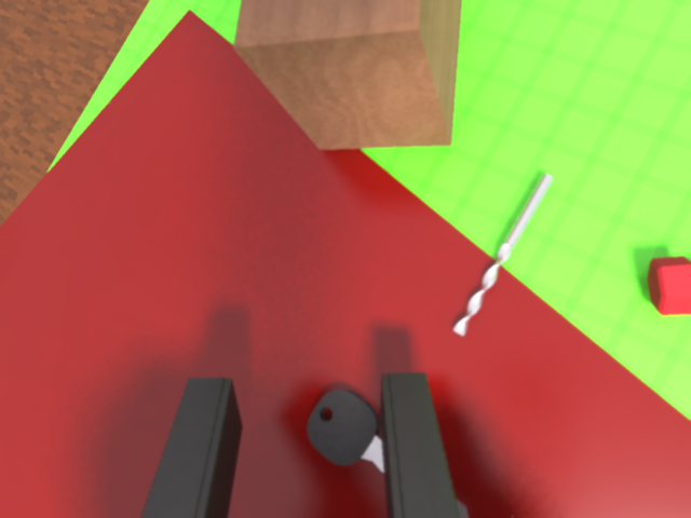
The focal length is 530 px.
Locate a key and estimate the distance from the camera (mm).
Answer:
(350, 432), 144 mm

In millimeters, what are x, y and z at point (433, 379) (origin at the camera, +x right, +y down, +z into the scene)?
(24, 33, 144)

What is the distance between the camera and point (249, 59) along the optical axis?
123mm

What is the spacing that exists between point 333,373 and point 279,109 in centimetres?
9.0

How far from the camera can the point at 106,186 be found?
0.196 metres

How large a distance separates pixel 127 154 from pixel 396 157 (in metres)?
0.102

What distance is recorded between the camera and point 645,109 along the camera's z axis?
14.5 centimetres

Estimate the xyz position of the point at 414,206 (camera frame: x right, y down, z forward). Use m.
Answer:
(0.020, -0.016, 0.157)

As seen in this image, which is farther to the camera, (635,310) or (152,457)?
(152,457)

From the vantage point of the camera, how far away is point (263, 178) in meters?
0.175

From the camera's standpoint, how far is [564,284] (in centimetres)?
14.1

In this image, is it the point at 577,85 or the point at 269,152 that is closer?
the point at 577,85

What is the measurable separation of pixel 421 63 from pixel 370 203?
0.053 meters

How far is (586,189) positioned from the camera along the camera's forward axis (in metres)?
0.145

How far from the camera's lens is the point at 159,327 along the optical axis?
175 mm

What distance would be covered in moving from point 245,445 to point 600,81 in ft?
0.483

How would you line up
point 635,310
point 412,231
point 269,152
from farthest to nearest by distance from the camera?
point 269,152 → point 412,231 → point 635,310

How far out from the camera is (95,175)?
0.651 ft
